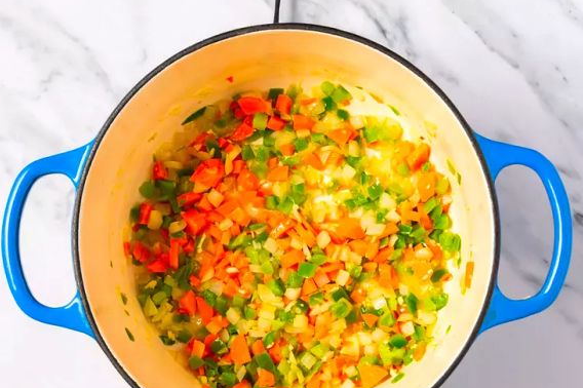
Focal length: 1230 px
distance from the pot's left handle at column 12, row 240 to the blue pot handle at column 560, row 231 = 31.6 centimetres
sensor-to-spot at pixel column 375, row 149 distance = 79.6 centimetres
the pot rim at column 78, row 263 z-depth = 70.3 centimetres
